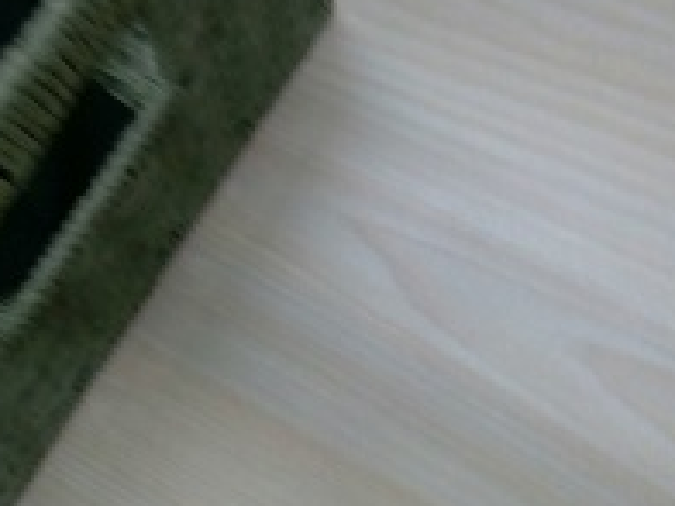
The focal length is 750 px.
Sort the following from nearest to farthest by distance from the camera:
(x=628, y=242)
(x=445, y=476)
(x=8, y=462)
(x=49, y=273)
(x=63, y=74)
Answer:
1. (x=63, y=74)
2. (x=49, y=273)
3. (x=8, y=462)
4. (x=445, y=476)
5. (x=628, y=242)

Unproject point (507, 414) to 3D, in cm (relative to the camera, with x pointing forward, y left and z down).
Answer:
(23.4, -5.2, 5.0)

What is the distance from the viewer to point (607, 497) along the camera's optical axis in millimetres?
226

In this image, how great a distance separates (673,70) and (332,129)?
0.392 ft

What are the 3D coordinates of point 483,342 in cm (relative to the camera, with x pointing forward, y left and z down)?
(24.2, -4.6, 2.9)

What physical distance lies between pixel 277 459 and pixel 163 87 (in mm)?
117

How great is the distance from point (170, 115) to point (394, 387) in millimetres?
108

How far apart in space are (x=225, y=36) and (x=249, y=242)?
73 millimetres

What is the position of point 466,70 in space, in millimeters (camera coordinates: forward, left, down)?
(275, -45, -65)

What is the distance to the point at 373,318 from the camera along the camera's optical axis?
0.805 feet

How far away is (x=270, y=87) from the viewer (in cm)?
26.0

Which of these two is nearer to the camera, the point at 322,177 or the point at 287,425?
the point at 287,425

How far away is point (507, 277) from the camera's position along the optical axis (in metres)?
0.249

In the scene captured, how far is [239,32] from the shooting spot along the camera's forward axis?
217 mm

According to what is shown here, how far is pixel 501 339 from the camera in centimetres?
24.2

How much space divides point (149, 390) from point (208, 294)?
37 millimetres

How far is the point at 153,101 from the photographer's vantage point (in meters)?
0.193

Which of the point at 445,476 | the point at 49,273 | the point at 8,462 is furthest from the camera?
the point at 445,476

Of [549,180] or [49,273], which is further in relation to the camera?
[549,180]

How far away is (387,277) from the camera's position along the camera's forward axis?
25.0 centimetres

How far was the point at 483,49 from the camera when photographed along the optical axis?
0.278 m

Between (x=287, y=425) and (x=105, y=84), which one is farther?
(x=105, y=84)

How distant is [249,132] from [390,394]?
0.102 meters
